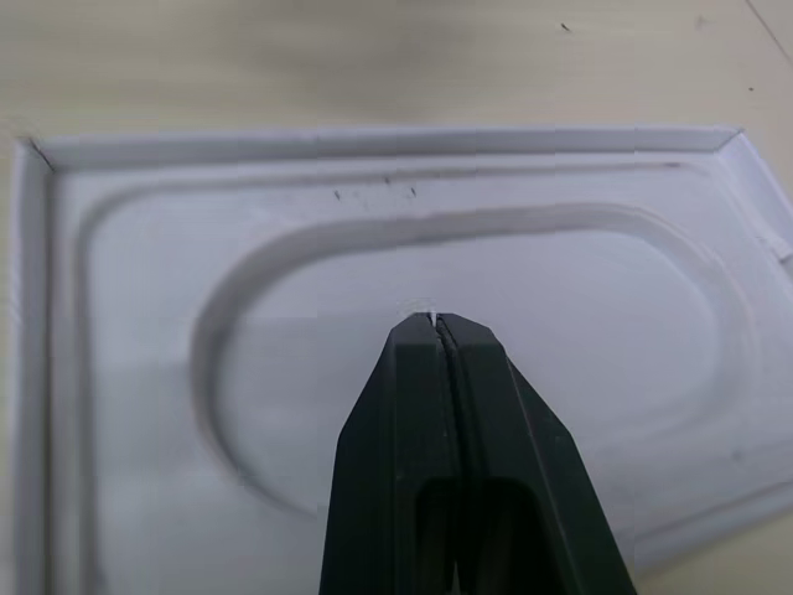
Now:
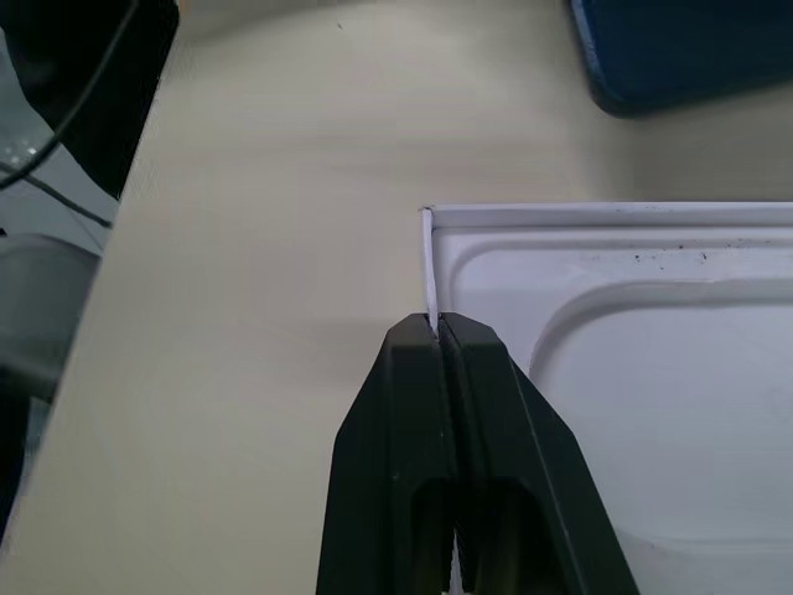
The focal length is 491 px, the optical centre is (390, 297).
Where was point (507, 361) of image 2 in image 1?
on the gripper
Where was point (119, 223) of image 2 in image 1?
out of view
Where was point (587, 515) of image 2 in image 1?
on the gripper
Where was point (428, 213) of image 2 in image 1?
moved
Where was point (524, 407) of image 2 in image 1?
on the gripper
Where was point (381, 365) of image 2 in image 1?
on the gripper
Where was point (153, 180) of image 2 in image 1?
out of view
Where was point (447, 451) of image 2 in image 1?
on the gripper
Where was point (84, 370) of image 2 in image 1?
out of view
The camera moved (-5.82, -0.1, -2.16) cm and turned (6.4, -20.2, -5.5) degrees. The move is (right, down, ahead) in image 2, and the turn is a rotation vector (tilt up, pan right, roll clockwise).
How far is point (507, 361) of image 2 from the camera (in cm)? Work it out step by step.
Match in image 1: it moves with the camera, so can't triangulate
Depth: about 7.3 cm
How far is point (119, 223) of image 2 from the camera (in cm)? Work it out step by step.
Match in image 1: out of view, so can't triangulate
Depth: about 16.0 cm
